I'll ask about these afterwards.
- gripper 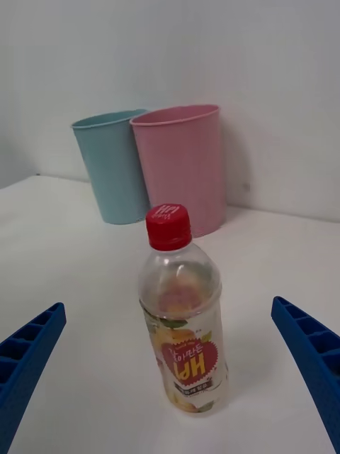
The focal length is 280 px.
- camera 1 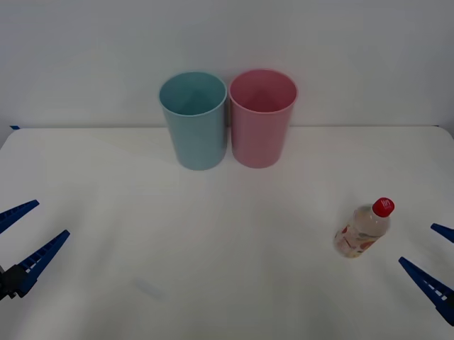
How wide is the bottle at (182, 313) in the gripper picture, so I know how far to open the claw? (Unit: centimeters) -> 6.0
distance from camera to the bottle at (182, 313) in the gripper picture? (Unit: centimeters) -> 20.0
